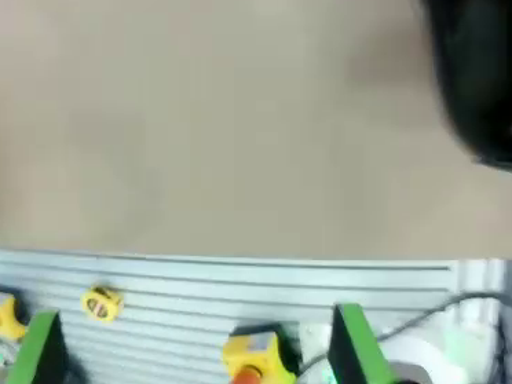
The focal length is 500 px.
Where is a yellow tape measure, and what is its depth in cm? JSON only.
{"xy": [102, 303], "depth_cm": 72.2}
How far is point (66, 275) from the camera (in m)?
0.767
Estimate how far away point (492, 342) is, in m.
0.485
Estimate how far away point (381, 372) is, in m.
0.101
